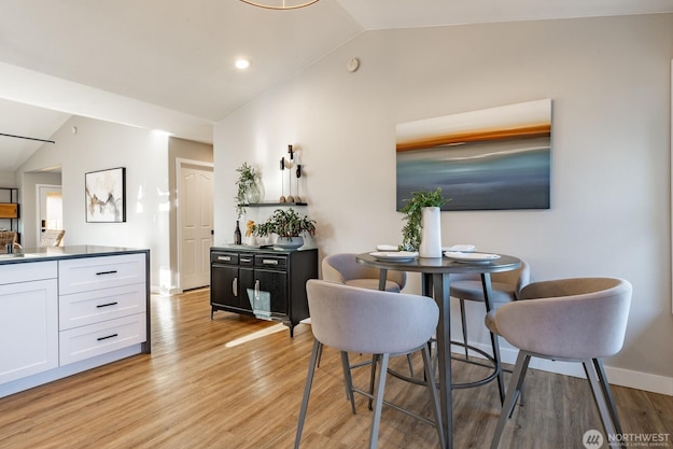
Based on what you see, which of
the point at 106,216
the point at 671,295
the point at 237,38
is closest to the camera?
the point at 671,295

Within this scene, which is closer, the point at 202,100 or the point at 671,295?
the point at 671,295

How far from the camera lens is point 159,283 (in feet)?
18.0

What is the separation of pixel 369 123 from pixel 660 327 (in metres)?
2.70

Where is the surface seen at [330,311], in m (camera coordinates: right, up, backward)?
(-0.03, -0.38, -1.55)

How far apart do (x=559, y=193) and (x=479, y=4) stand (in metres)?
1.51

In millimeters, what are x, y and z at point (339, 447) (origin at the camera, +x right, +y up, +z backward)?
(15, -1099, -1757)

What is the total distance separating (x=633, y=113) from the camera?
238 centimetres

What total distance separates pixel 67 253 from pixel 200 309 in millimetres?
2111

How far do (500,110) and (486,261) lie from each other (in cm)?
151

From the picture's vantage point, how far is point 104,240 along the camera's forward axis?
6.42m

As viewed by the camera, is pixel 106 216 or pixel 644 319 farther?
pixel 106 216

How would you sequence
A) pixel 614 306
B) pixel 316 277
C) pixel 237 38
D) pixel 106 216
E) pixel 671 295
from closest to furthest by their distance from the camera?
1. pixel 614 306
2. pixel 671 295
3. pixel 237 38
4. pixel 316 277
5. pixel 106 216

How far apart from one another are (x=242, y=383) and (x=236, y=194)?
8.49 ft

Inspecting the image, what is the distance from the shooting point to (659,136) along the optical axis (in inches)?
91.3

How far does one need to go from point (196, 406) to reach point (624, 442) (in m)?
2.16

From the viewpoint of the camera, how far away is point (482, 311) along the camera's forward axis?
2.94 metres

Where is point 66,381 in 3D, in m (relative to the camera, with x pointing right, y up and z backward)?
(-1.89, -1.10, -2.49)

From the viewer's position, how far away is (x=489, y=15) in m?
2.77

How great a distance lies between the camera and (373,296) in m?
1.47

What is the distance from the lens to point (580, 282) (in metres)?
1.90

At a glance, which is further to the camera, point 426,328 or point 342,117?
point 342,117

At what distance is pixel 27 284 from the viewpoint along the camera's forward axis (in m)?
2.30
